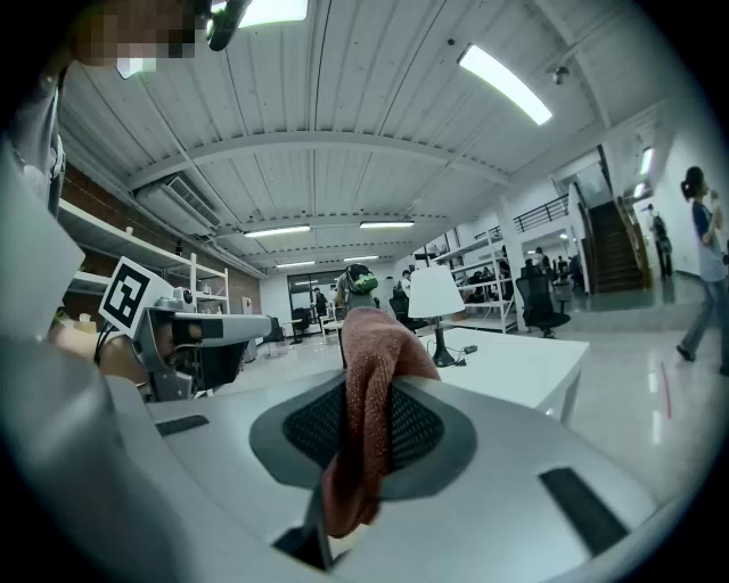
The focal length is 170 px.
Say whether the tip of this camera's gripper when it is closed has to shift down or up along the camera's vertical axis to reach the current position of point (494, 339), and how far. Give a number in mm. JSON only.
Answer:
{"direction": "down", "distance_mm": 195}

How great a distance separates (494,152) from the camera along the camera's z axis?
1.777 meters

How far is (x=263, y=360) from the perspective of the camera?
351.0 centimetres

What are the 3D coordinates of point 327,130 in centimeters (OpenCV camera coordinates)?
(-42.7, -169.8, 145.0)

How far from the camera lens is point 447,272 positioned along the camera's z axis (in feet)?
1.922

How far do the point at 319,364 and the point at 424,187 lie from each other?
12.561 feet

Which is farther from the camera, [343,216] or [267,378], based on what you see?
[343,216]

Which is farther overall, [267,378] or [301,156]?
[267,378]

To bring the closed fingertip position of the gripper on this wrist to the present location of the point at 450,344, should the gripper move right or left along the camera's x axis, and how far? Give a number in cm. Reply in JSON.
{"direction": "right", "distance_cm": 43.0}

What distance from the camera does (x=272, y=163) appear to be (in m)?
1.743

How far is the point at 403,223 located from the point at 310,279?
3412 mm

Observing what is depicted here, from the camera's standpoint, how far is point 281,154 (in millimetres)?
1647

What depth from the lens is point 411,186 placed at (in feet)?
8.821

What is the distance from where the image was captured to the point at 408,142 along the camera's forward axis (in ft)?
5.611

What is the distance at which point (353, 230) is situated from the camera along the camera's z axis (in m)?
4.236

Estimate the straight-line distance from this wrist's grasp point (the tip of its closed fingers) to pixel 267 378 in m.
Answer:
3.351

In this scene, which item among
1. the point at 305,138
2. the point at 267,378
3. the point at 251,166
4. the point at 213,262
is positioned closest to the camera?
the point at 305,138

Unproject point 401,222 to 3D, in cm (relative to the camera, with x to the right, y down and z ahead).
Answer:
(69.3, -131.6, 331.9)

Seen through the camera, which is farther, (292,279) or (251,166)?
(292,279)

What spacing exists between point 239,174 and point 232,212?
1.001 meters

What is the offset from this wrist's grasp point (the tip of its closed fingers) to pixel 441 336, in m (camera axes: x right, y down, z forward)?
(0.282, 0.128, 0.492)

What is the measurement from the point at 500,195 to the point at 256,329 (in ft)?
13.189

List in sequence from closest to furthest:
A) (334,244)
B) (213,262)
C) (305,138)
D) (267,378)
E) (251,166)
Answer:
(305,138), (251,166), (267,378), (213,262), (334,244)

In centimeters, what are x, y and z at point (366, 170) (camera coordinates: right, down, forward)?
(-1.4, -170.1, 221.1)

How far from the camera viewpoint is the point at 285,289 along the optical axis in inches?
207.40

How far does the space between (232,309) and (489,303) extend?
532.5 centimetres

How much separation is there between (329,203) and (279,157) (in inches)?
51.32
